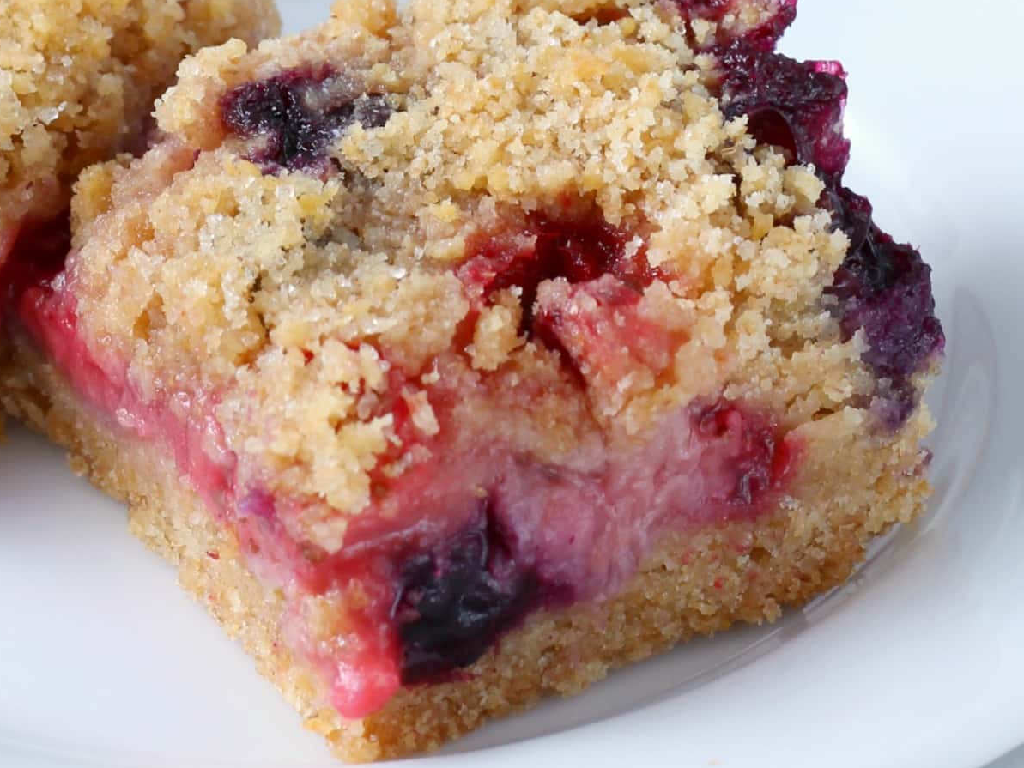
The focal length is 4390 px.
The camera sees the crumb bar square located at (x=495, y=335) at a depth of 11 inches.
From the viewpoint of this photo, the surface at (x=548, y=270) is 11 inches away.
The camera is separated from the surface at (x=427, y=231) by 11 inches.
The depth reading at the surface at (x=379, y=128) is 11 inches.
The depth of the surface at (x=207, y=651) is 11 inches.
